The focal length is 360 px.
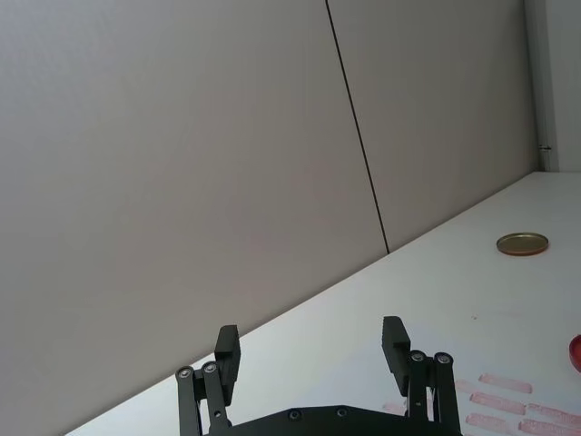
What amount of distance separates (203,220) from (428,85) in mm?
458

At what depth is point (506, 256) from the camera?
46.9cm

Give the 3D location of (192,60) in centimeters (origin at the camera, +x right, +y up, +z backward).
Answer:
(-12.3, 20.0, -44.7)

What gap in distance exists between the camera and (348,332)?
16.18 inches

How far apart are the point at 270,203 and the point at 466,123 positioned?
1.434 ft

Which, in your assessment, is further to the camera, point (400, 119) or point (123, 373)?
point (400, 119)

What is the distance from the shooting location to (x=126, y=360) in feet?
1.52

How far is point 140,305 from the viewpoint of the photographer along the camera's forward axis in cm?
46.2

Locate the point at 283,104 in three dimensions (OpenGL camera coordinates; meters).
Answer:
(-0.009, 0.164, -0.512)

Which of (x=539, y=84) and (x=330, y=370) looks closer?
(x=330, y=370)

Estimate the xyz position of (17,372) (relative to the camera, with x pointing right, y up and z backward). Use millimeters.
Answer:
(-316, -178, -411)

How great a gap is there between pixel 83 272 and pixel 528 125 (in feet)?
2.95

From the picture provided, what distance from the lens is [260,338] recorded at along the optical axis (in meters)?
0.45

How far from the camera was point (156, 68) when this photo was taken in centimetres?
43.1

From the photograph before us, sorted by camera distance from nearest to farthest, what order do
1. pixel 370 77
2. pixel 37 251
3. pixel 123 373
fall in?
pixel 37 251 < pixel 123 373 < pixel 370 77

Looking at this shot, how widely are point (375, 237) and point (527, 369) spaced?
0.34 m

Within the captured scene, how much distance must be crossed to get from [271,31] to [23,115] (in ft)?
1.05

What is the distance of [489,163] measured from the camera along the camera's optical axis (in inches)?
29.05

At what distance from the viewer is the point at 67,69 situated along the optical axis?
1.282 feet

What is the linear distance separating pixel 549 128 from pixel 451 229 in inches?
15.68

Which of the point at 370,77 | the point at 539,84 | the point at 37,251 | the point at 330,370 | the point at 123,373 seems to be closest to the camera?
the point at 330,370

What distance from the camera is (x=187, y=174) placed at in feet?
1.53

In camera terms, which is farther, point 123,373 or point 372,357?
point 123,373
